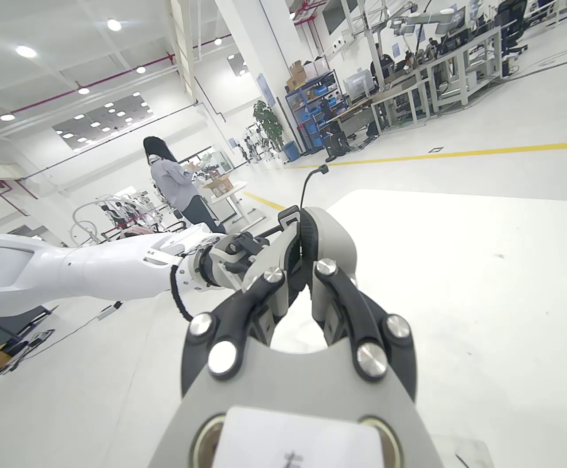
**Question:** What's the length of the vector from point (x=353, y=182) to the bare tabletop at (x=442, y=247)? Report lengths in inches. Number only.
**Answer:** 94.5

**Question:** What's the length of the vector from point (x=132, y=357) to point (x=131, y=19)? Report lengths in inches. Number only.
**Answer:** 235.3

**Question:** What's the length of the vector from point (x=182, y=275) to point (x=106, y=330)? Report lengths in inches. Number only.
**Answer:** 126.5

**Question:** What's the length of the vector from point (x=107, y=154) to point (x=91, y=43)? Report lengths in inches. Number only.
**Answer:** 91.8

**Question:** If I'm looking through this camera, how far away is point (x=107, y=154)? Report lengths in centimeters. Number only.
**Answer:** 507.9

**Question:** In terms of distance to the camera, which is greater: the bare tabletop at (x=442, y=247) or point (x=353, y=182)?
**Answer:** point (x=353, y=182)

